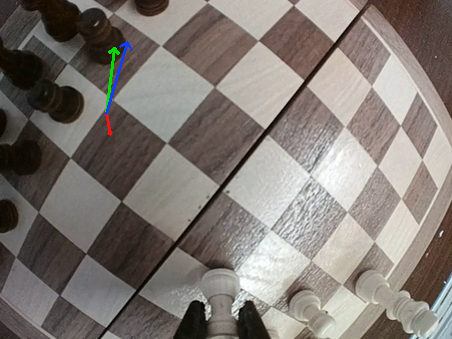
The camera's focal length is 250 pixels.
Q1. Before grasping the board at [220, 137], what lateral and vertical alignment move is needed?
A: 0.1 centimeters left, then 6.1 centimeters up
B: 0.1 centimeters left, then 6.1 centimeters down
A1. A

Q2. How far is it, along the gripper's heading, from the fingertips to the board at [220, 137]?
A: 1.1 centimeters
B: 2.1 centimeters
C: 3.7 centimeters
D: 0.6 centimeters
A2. C

